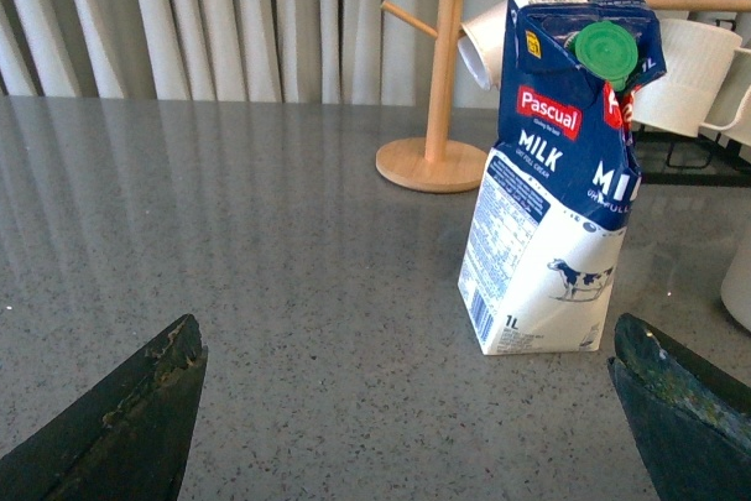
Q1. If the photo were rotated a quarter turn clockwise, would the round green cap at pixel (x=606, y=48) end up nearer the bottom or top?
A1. Bottom.

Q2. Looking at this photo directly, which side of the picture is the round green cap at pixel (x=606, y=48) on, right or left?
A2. Right.

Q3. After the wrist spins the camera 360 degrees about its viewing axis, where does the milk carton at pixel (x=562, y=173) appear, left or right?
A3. Right.

